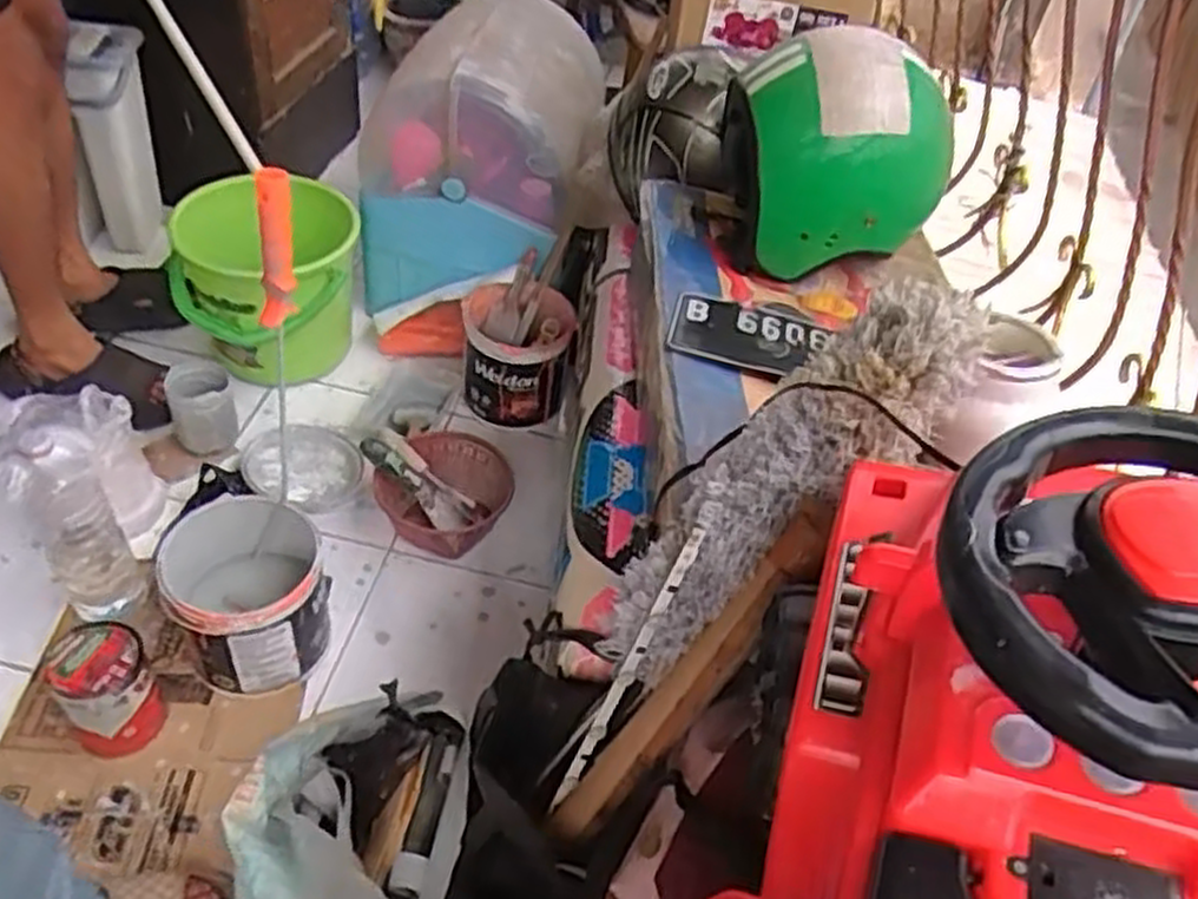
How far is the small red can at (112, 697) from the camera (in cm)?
103.9
